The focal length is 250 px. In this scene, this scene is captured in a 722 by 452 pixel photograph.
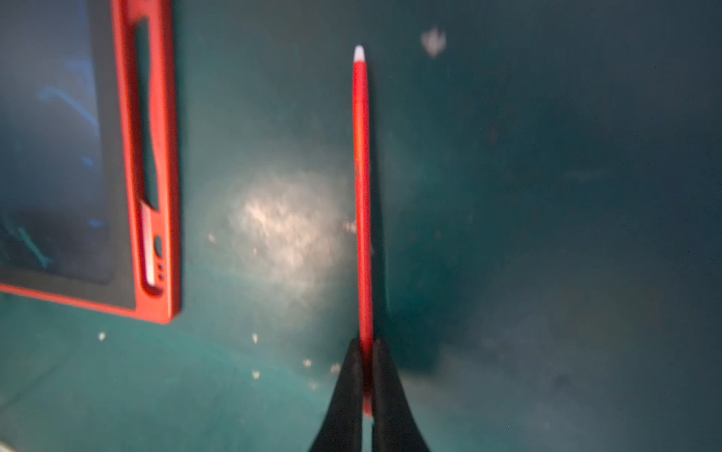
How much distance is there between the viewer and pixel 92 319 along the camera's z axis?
0.362ft

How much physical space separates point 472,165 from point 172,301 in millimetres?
119

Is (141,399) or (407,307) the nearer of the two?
(407,307)

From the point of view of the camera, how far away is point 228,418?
0.12 meters

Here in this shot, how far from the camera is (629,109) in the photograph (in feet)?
0.23

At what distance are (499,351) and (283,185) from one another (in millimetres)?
94

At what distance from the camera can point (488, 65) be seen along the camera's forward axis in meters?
0.07

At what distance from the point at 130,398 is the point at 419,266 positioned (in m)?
0.14

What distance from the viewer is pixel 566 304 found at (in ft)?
0.28

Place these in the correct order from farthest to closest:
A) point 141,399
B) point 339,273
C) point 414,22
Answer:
1. point 141,399
2. point 339,273
3. point 414,22

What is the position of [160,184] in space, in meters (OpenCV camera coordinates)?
(-0.070, -0.014, 0.088)

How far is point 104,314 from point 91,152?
63mm

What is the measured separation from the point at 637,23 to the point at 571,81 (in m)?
0.02

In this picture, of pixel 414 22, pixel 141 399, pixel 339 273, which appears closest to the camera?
pixel 414 22

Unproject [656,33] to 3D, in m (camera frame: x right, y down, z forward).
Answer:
(0.080, -0.048, 0.065)

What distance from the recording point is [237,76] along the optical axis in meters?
0.08

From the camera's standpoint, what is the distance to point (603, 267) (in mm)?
82

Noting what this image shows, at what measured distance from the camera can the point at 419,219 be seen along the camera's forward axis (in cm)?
8.4

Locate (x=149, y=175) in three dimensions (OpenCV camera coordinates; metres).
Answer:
(-0.076, -0.017, 0.090)

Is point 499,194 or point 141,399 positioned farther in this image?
point 141,399

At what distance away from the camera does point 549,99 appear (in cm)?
7.2

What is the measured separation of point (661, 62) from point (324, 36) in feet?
0.31
